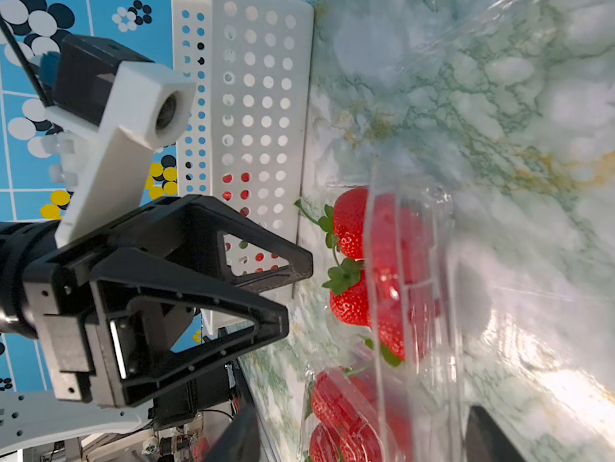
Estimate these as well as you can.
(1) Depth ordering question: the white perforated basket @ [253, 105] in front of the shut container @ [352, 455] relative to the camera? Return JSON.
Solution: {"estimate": false}
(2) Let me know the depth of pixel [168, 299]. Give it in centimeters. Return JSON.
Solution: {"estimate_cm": 17.0}
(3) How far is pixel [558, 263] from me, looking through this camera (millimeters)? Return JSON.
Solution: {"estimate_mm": 133}
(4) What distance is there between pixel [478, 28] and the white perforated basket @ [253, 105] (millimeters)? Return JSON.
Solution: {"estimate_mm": 179}
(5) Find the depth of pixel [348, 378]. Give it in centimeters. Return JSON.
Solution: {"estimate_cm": 26.1}
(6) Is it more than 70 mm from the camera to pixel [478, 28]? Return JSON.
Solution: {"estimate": true}
